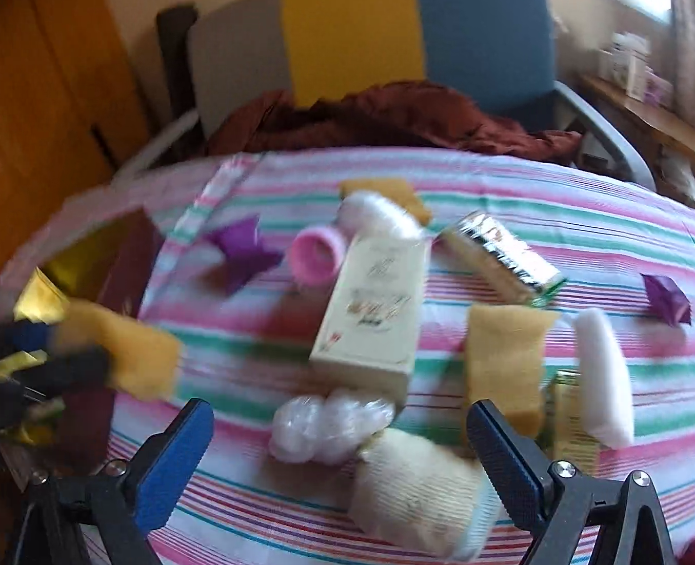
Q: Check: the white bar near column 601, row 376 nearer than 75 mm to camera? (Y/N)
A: N
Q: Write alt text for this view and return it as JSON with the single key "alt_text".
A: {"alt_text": "Robot grippers over a striped tablecloth scattered with small boxes, sponge-like blocks and wrapped items, with a chair behind."}
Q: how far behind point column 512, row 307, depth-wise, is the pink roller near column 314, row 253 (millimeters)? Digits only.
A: 31
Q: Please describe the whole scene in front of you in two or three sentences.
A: A table covered with a striped cloth holds a scatter of small items, including a pale printed box, yellowish sponge-like blocks, white bundles, a pink ring-shaped object and purple pieces. At the left, another dark gripper holds a yellowish block near an open box with a golden inside. Behind the table is a chair with grey, yellow and blue panels and a reddish-brown cloth on it.
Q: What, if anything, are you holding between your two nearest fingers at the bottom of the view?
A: Nothing; they are open.
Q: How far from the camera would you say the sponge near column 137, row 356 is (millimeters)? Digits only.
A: 103
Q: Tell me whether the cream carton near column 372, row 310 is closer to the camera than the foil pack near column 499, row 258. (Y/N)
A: Y
